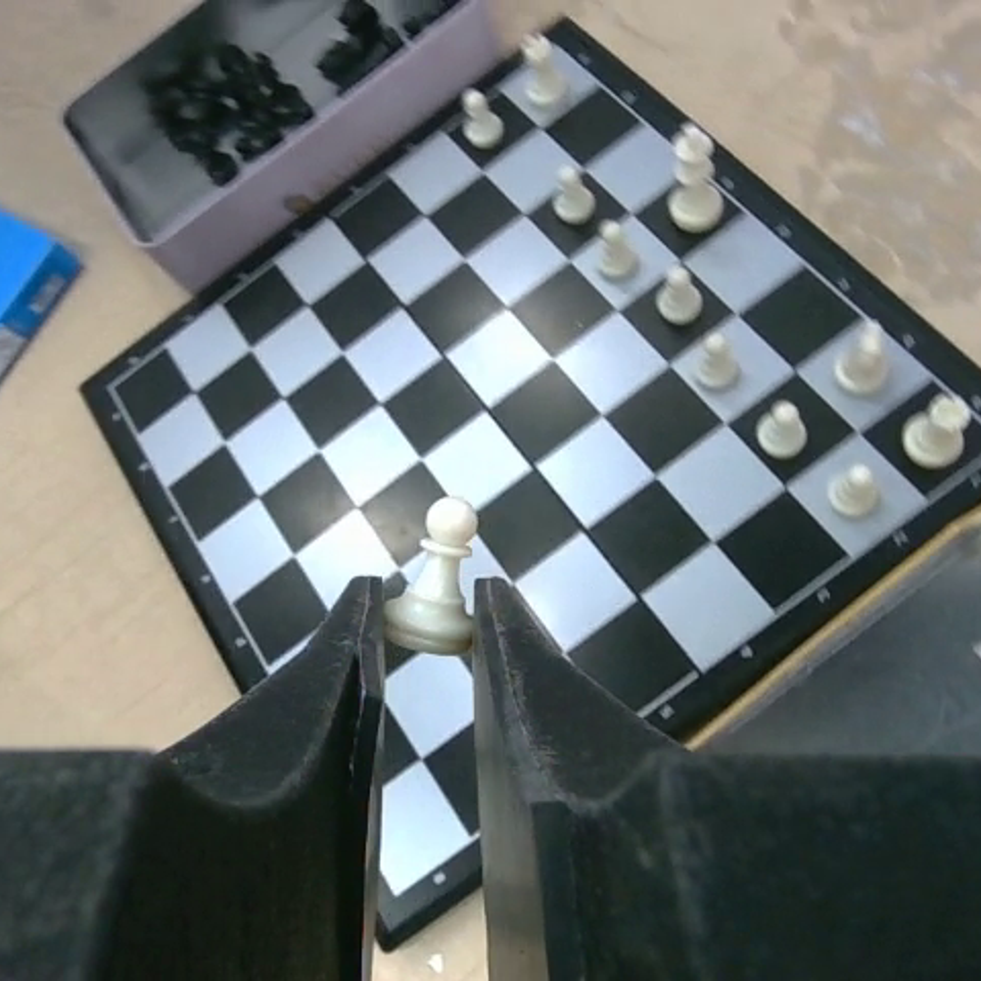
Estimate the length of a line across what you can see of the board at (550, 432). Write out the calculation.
Physical size ~ 28.0 cm
Opposite edges: (233, 673), (818, 231)
Size in the image = sqrt((818 - 233)**2 + (673 - 231)**2) = 733 px
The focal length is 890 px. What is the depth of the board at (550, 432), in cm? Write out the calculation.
Distance = focal length * physical size / size in the image = 890 * 28.0 / 733 = 34.0 cm
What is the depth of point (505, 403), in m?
0.35
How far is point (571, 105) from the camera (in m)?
0.38
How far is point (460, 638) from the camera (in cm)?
13.7
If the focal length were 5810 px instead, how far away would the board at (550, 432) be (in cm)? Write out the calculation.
Distance = focal length * physical size / size in the image = 5810 * 28.0 / 733 = 221.9 cm
